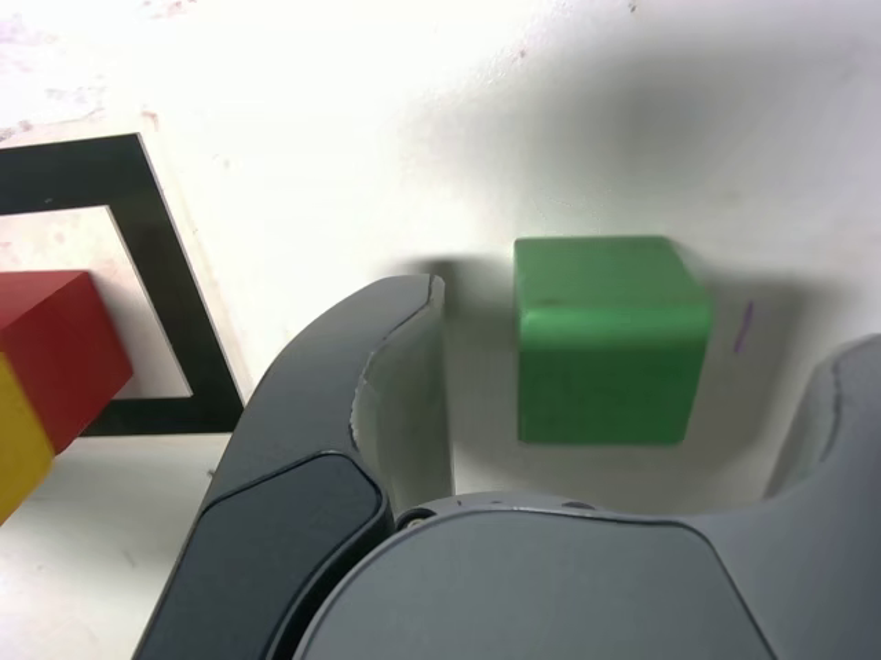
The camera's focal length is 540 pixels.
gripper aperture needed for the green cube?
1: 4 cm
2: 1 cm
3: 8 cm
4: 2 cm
1
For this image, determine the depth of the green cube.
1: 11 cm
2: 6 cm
1
